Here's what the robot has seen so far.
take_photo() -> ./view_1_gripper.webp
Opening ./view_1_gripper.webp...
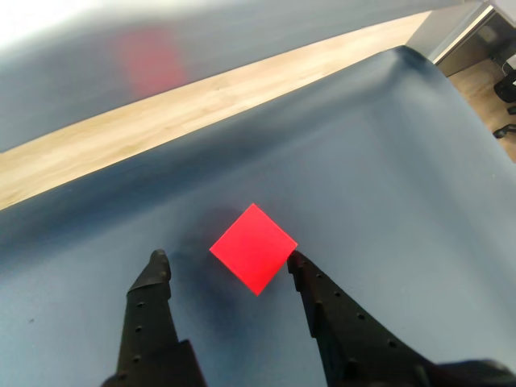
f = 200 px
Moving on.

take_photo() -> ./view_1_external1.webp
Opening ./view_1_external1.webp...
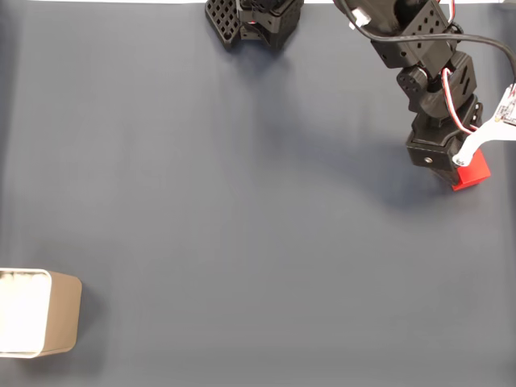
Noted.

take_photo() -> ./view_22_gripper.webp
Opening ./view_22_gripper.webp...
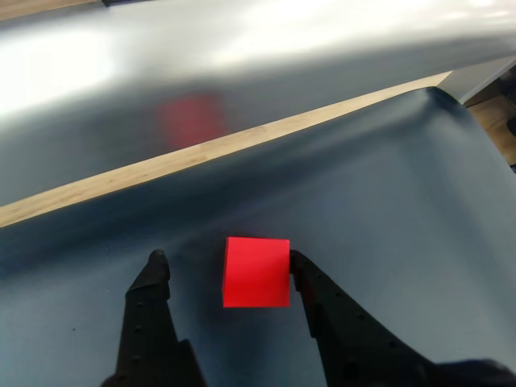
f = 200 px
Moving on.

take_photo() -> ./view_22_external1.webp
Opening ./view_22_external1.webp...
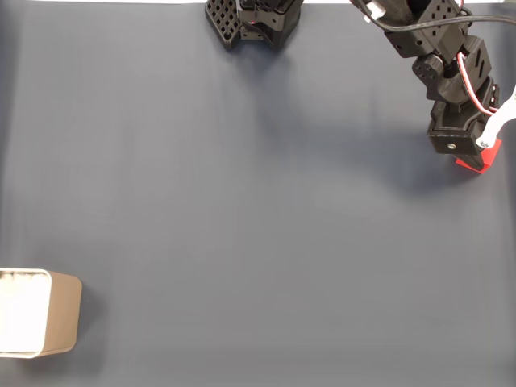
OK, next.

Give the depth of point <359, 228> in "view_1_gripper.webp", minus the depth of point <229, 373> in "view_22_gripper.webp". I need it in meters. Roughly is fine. 0.03
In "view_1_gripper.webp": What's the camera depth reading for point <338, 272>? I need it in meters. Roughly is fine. 0.14
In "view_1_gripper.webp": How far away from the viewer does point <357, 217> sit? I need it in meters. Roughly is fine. 0.15
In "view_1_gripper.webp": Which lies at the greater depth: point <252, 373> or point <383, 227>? point <383, 227>
